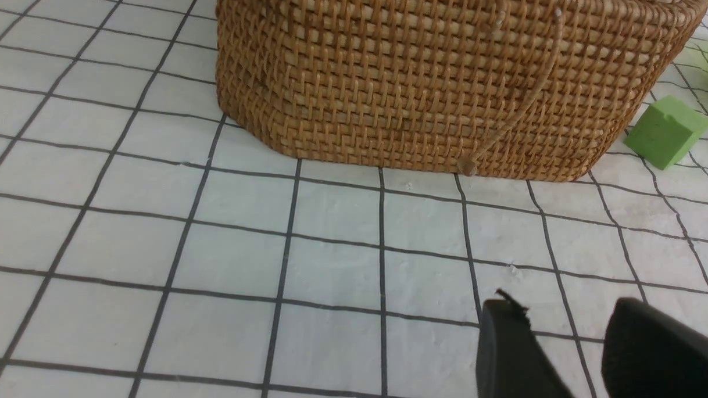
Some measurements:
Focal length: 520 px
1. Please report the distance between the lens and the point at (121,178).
~10.6 in.
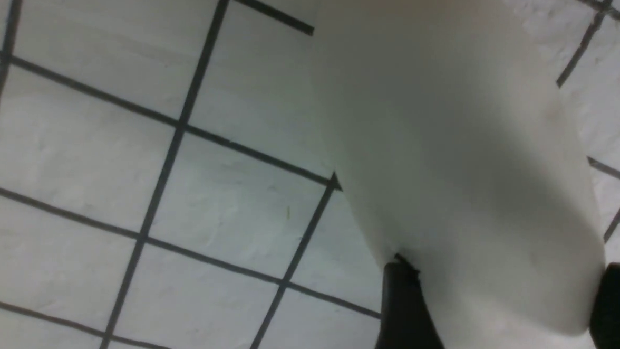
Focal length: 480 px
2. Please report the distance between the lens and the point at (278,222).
~5.9 in.
